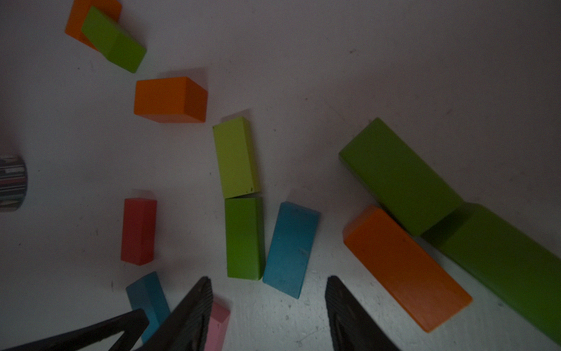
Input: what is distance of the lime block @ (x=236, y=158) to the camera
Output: 16.1 cm.
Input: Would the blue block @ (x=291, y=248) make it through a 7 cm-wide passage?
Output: Yep.
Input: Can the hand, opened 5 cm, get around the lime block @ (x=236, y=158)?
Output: Yep.
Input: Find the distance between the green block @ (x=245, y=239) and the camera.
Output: 15.8 cm.
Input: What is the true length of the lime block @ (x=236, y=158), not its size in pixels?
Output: 5.9 cm.
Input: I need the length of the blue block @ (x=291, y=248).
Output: 6.2 cm.
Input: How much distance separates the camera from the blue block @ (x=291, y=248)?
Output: 14.7 cm.
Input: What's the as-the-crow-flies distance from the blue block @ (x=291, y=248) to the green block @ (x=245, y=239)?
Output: 3.8 cm.
